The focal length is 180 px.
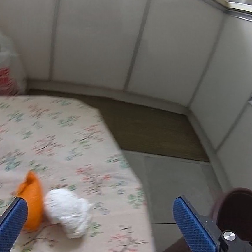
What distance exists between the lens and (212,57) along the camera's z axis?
0.85m

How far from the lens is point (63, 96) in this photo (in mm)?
915

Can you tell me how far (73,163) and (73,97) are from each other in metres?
0.70

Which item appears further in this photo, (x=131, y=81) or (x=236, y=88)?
(x=131, y=81)

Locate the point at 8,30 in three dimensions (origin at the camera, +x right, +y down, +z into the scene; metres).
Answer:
(-0.550, -0.504, 0.657)

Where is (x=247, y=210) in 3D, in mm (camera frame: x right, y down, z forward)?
(296, 182, 317)

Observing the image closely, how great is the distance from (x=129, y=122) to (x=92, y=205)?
0.67 meters

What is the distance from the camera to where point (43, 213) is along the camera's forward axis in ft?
0.62

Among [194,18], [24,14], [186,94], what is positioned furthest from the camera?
[186,94]

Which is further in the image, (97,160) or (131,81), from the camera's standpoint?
(131,81)

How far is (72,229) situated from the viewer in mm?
183

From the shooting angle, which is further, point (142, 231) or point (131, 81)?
point (131, 81)

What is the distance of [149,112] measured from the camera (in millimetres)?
1017

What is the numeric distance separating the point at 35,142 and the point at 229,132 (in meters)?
0.72

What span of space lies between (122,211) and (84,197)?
0.06 metres

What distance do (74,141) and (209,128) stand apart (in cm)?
71.1

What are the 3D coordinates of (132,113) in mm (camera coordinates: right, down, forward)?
(35, -67, 959)

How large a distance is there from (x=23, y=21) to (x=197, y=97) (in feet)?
3.26

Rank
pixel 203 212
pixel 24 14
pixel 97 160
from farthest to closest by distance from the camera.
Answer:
pixel 24 14 > pixel 203 212 > pixel 97 160

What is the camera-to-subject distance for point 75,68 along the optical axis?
0.86 meters

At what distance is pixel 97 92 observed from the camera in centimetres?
96.2

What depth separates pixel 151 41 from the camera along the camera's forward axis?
0.81 m

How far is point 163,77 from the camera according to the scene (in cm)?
93.2
